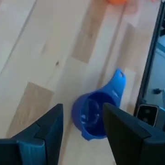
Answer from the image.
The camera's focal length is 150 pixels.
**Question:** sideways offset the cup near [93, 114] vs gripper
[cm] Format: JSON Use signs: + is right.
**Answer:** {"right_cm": 3.3}

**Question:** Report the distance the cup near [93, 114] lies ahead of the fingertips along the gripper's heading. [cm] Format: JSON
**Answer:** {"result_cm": 13.8}

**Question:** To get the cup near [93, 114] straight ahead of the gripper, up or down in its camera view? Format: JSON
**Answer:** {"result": "down"}

